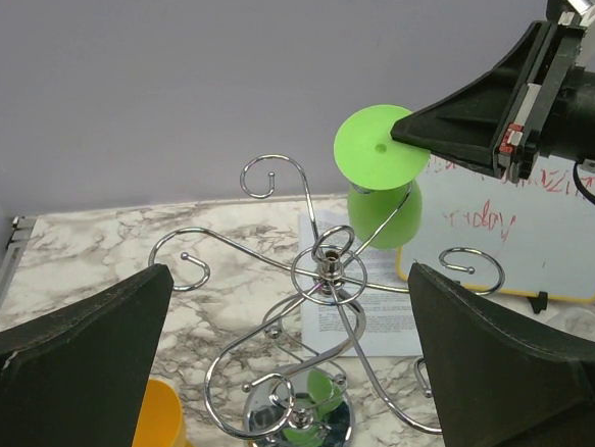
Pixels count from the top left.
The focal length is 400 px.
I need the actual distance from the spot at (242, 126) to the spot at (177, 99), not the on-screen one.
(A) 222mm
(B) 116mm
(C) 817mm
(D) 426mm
(B) 116mm
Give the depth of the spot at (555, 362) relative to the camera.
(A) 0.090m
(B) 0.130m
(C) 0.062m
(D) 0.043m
(C) 0.062m
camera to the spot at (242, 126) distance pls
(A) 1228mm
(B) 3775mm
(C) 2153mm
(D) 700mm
(D) 700mm
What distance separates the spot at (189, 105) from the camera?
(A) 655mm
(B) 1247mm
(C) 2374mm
(A) 655mm
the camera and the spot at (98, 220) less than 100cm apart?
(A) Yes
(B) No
(A) Yes
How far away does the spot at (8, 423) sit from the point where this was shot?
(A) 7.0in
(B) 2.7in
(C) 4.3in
(B) 2.7in
